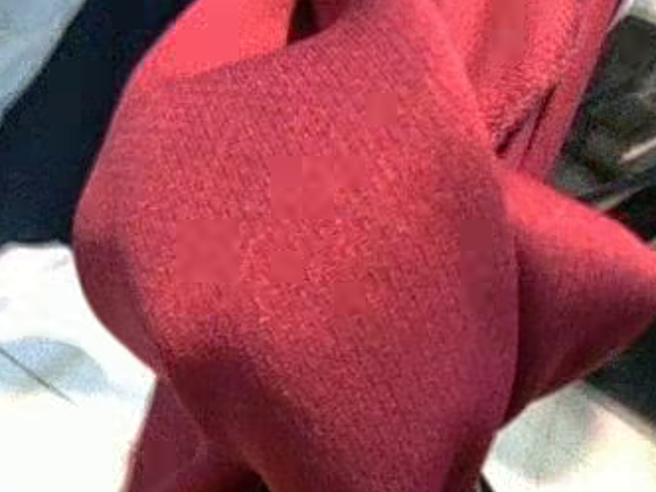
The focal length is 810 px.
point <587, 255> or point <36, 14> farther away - Point <36, 14>.
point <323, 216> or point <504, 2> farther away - Point <504, 2>.
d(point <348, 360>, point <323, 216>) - 1.3 centimeters.
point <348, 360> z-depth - 6.4 centimeters.
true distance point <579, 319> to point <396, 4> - 3.5 centimeters.
